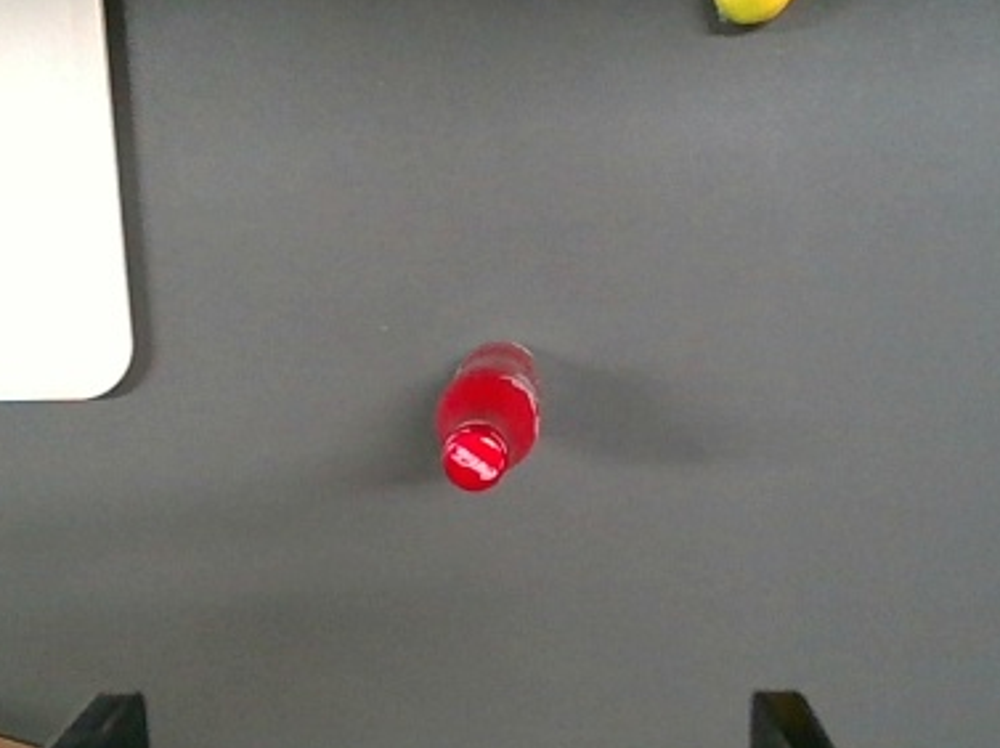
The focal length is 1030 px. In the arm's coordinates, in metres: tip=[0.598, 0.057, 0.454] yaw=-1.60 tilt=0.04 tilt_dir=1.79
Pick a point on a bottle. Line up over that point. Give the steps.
Bottle: pixel (492, 415)
Where the gripper would land: (520, 341)
Gap right in the image ≈ -0.010 m
Gap up in the image ≈ -0.015 m
Image right, in the arm's axes = (cos(yaw), sin(yaw)) = (cos(-1.60), sin(-1.60)) = (-0.029, -1.000)
Image up, in the arm's axes = (-sin(yaw), cos(yaw)) = (1.000, -0.029)
Move = gap right × image right + gap up × image up = -0.010 × (-0.029, -1.000) + (-0.015) × (1.000, -0.029) = (-0.015, 0.010) m
New position = tip + move = (0.598, 0.057) + (-0.015, 0.010) = (0.583, 0.067) m
Length of the move = √((-0.015)² + 0.010²) = 0.018 m
Lined up to begin with (within 0.02 m)? 0.018 < 0.02, so yes
